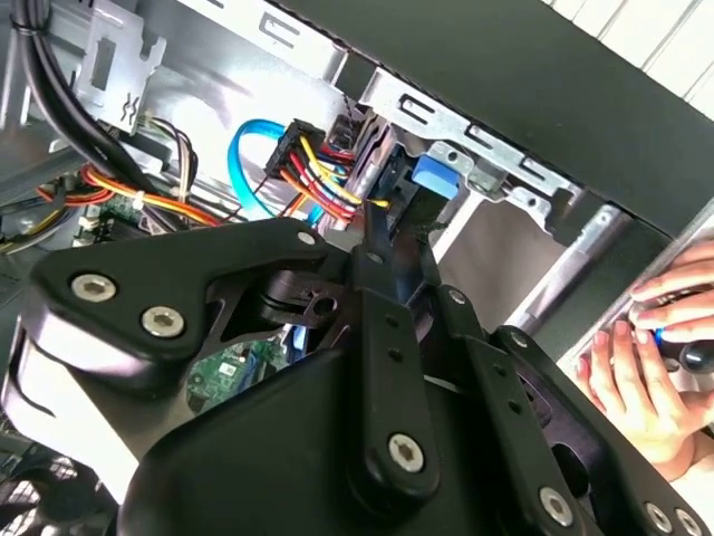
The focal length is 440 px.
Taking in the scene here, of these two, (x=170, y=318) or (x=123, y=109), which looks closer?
(x=170, y=318)

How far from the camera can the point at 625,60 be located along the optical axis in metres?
0.13

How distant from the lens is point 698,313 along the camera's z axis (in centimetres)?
32.2

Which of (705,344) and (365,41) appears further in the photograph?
(705,344)

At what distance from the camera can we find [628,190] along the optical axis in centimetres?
14.6

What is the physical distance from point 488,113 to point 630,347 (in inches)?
12.88

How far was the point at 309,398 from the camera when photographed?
0.243 ft

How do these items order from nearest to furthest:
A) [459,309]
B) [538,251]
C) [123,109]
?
[459,309] < [538,251] < [123,109]

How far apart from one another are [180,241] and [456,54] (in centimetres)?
9.4

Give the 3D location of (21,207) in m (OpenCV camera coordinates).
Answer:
(-0.228, -0.040, 0.298)

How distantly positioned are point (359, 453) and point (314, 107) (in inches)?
10.70

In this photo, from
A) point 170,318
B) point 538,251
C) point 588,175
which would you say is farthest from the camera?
point 538,251

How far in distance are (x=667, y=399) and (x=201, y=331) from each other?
1.373 feet

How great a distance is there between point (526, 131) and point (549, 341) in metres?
0.08

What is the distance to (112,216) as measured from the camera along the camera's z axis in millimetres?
316

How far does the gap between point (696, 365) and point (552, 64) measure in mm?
326

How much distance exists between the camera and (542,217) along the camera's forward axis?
166 millimetres

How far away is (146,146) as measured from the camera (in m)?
0.30

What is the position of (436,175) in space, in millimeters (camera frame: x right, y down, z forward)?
(29, -32, 156)

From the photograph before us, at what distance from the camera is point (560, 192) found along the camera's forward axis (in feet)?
0.51

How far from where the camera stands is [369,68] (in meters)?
0.13

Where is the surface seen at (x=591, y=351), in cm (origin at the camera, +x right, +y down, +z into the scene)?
(21.4, 7.8, 39.7)

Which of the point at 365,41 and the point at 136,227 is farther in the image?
the point at 136,227
